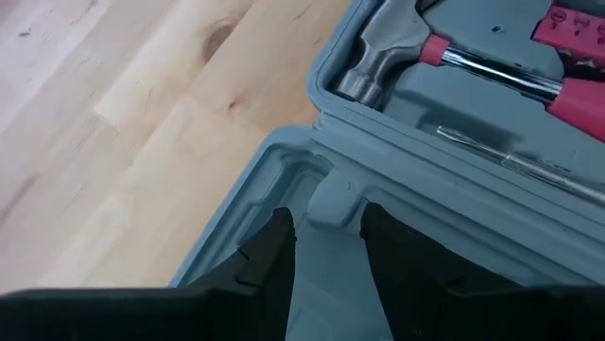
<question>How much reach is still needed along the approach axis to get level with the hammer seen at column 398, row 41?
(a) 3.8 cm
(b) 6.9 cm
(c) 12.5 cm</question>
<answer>a</answer>
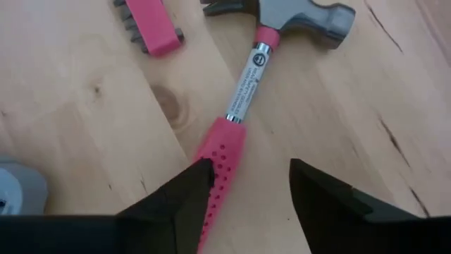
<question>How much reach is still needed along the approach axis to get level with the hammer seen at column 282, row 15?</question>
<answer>1.2 cm</answer>
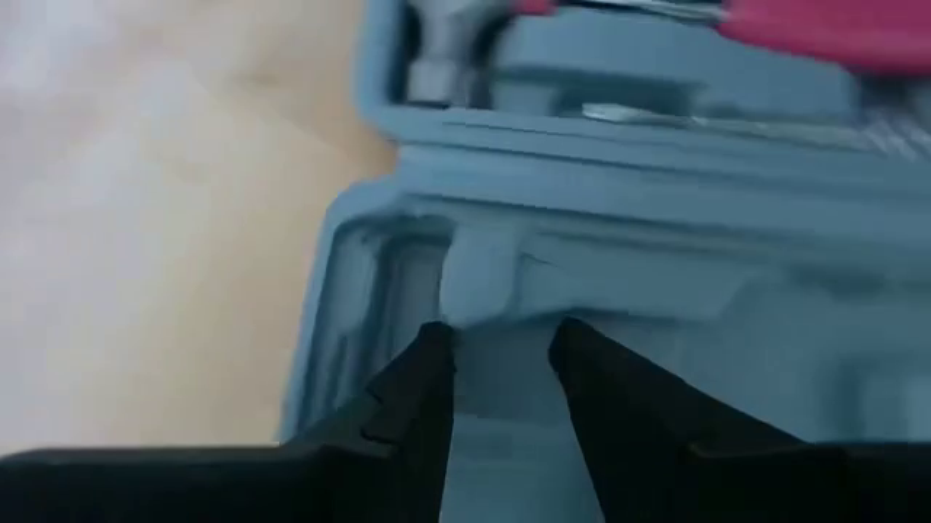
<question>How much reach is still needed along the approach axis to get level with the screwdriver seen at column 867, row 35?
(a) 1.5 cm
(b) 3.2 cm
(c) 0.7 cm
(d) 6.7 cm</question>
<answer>b</answer>
